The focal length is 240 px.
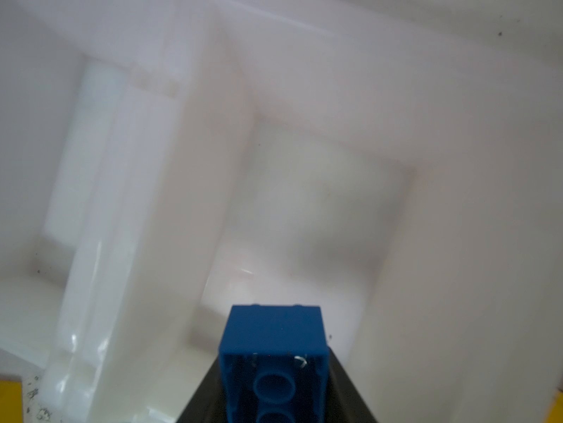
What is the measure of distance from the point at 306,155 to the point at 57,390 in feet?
0.469

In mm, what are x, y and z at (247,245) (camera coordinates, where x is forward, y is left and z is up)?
(147, 22, -20)

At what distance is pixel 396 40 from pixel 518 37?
5.15 inches

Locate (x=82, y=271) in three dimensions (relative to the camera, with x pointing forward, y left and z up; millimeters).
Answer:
(74, 64, -18)

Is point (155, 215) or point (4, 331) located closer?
point (155, 215)

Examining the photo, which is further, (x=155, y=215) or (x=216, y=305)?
(x=216, y=305)

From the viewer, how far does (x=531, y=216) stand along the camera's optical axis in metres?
0.065

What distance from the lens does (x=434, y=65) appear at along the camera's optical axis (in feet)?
0.220

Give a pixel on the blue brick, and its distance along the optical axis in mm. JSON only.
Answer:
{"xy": [273, 337], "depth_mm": 71}

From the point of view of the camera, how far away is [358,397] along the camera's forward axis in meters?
0.065

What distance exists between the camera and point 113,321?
72mm

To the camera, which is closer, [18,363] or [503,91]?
[503,91]

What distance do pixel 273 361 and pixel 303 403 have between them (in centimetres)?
2.0

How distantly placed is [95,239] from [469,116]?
0.124m

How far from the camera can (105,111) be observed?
0.511 feet

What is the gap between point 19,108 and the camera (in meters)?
0.129

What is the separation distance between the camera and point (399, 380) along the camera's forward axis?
91 millimetres

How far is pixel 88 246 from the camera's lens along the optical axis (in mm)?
74
